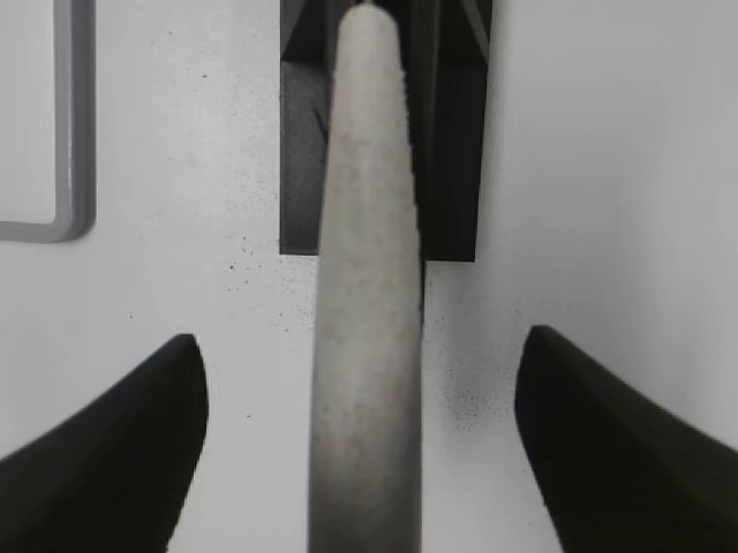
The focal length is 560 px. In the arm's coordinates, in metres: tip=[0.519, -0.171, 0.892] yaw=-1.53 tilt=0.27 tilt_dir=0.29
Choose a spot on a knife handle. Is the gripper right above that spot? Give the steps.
Knife handle: pixel (364, 346)
Where the gripper would land: (366, 373)
Error right in the picture ~ 0.002 m
Error up in the picture ~ 0.016 m
Picture right, in the arm's axes = (cos(yaw), sin(yaw)) = (cos(-1.53), sin(-1.53)) = (0.041, -0.999)
Picture up, in the arm's axes = (-sin(yaw), cos(yaw)) = (0.999, 0.041)
Move = error right * picture right + error up * picture up = 0.002 * (0.041, -0.999) + 0.016 * (0.999, 0.041) = (0.016, -0.001) m
Target = tip + move = (0.519, -0.171) + (0.016, -0.001) = (0.535, -0.172) m
Length of the move = sqrt(0.016**2 + (-0.001)**2) = 0.016 m
Lined up (within 0.02 m)? 0.016 < 0.02, so yes
